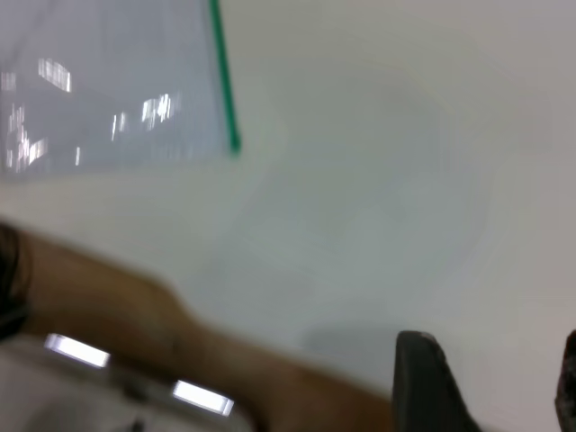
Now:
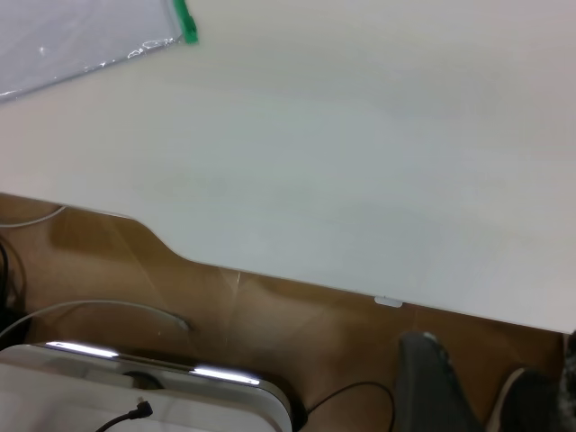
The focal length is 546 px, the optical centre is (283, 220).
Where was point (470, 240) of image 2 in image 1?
hidden
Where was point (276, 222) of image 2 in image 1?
[277, 303]
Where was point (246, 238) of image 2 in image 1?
[250, 311]
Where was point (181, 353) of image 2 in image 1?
[162, 366]
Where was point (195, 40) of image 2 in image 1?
[237, 145]
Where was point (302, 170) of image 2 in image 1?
[305, 265]
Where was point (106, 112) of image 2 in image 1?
[156, 190]
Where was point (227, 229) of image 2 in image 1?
[236, 302]
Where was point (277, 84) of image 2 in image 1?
[296, 192]
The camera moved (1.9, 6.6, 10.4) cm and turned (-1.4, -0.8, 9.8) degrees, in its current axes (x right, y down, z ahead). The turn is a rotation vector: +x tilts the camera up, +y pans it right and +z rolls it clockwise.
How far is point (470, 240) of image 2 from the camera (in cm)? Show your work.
Same point in image 1: hidden, so can't triangulate
Depth by eye ~ 42.9 cm
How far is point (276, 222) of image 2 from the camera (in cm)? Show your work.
Same point in image 1: (277, 303)
Lens distortion: small
Corrected for the turn = (277, 303) rotated by (1.4, 0.8, -9.8) degrees = (298, 289)
Shift in y = 289 - 222 = 67 px
Pixels from centre = 289 - 220 = 69 px
Depth = (focal length * move down - pixels from centre * move ahead) / shift = (546 * 6.6 - 69 * 10.4) / 67 = (3603.6 - 717.6) / 67 = 2886 / 67 = 43.1 cm
